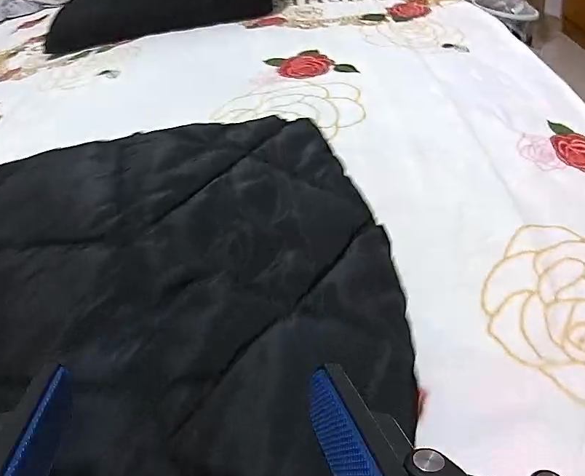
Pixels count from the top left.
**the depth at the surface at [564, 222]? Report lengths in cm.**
37 centimetres or so.

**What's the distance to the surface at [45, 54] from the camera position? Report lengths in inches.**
Approximately 34 inches.

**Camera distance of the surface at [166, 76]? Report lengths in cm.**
The camera is 65 centimetres from the surface at [166, 76].

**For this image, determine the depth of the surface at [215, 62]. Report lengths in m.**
Maybe 0.68 metres.

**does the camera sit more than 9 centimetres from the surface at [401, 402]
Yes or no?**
yes

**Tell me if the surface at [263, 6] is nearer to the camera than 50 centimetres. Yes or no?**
no

